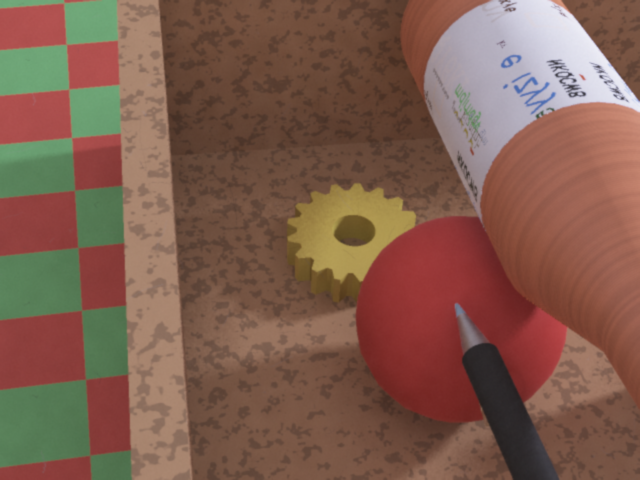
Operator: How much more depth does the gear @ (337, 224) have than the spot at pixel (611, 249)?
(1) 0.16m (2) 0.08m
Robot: (1)
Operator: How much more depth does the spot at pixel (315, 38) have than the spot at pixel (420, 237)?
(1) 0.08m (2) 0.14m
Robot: (1)
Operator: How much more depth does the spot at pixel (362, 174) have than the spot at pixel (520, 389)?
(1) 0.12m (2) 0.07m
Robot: (1)
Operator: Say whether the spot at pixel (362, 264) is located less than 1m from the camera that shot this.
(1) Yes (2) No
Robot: (1)
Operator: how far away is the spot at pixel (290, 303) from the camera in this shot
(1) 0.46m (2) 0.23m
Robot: (1)
